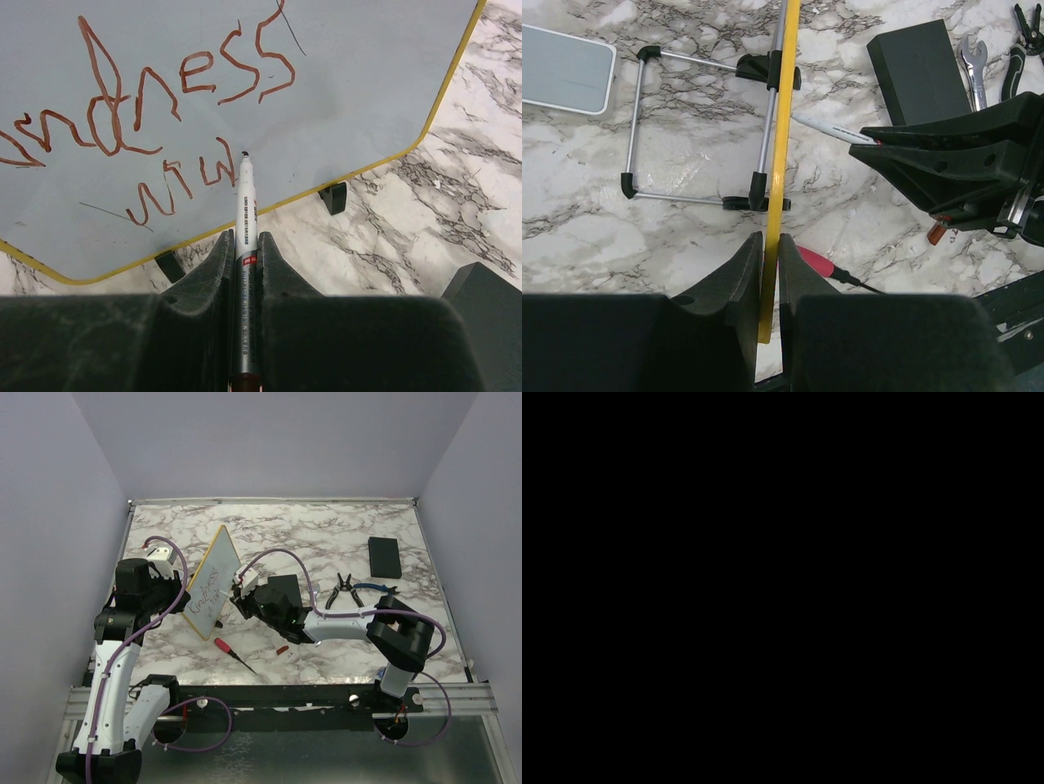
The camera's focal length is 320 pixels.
**Estimate depth: the pale flat rectangle at (566, 69). Tell me briefly.**
Around 293 millimeters.

**Taking 200 millimeters as the threshold, is the black block at (917, 69) beyond it from the camera? True or false?**
True.

**What distance is there between the black block at (917, 69) and the pale flat rectangle at (566, 69)? Tell me briefly.**
I get 373 millimeters.

**is the surface at (979, 107) closer than 220 millimeters to the camera
True or false?**
False.

**Out of the surface at (933, 47) and the surface at (1025, 34), which one is the farther away? Tell me briefly.**
the surface at (1025, 34)

**what is distance of the surface at (584, 300) to the camera
Tell me briefly.**
34 millimeters.

